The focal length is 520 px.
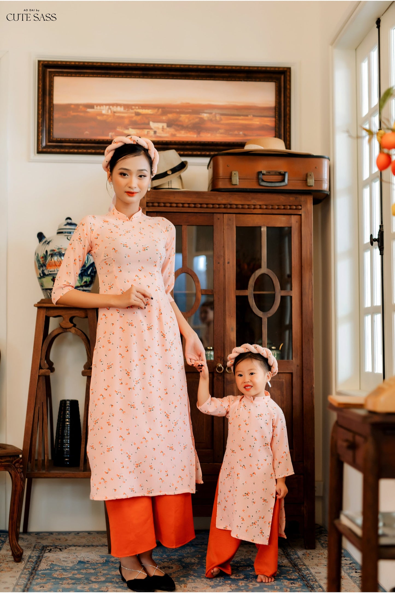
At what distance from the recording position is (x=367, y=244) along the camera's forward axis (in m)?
2.59

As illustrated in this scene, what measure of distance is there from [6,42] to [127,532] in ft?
8.58

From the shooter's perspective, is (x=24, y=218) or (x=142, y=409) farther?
(x=24, y=218)

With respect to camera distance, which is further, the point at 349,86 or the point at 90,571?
the point at 349,86

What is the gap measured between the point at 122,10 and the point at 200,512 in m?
2.73

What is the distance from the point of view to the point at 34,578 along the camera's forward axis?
2.14 meters

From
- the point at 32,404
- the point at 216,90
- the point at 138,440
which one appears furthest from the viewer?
the point at 216,90

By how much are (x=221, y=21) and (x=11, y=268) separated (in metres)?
1.85

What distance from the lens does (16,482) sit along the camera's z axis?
2.37 metres

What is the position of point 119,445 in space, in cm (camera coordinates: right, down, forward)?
(-30, 57, 200)

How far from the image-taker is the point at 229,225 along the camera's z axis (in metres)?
2.59

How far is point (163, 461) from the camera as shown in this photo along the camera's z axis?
80.5 inches

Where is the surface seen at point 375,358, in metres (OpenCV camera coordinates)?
(0.84, 0.30, 2.46)

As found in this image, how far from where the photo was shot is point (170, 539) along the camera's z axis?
2.04 m

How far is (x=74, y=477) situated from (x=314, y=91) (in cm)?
248

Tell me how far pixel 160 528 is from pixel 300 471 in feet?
2.54

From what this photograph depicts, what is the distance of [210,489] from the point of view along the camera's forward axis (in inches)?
98.9

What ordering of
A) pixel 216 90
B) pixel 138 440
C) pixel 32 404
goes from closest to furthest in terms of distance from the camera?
pixel 138 440, pixel 32 404, pixel 216 90

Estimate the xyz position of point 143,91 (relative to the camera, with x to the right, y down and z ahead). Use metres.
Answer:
(-0.31, -1.17, 2.96)

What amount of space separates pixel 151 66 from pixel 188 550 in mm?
2557

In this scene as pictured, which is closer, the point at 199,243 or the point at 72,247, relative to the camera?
the point at 72,247

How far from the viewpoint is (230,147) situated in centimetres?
299

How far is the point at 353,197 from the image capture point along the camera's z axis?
2707 mm
